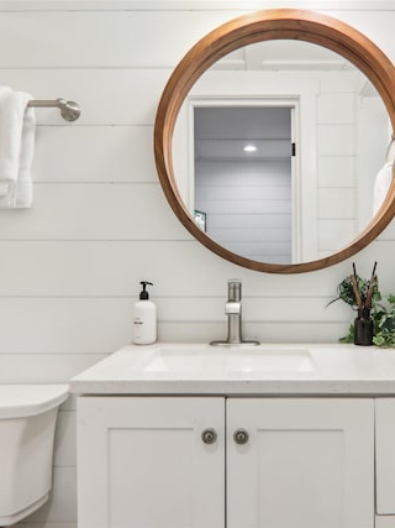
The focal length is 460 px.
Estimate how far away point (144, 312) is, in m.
1.428
